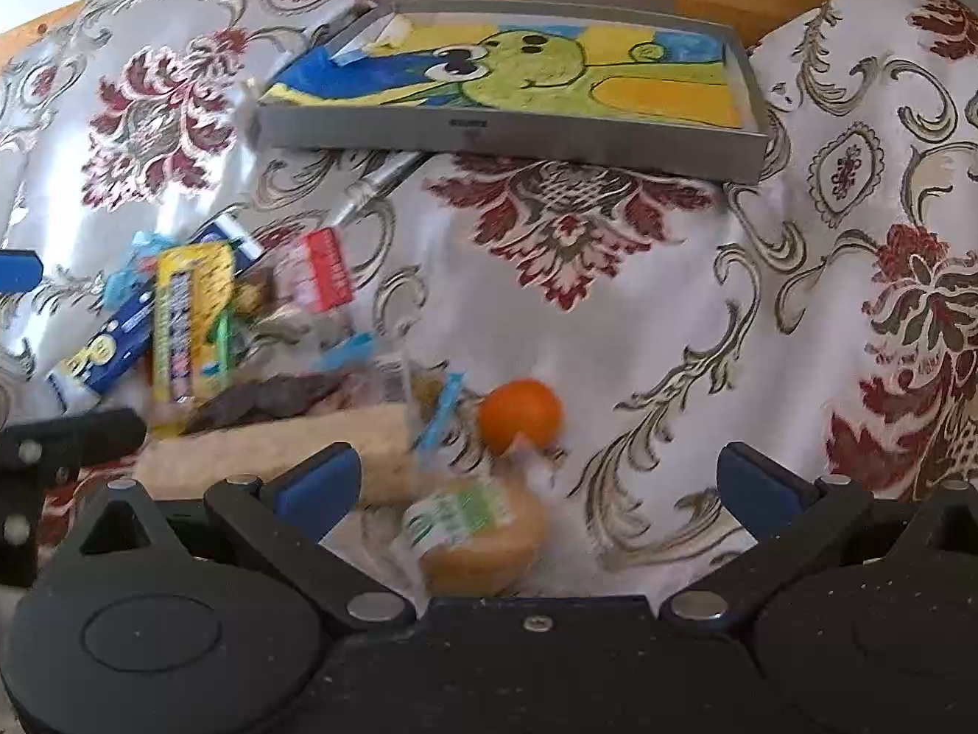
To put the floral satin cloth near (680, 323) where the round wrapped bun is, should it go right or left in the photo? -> Left
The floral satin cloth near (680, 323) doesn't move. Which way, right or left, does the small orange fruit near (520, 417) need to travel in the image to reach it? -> Right
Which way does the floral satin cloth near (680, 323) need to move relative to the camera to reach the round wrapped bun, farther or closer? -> Closer
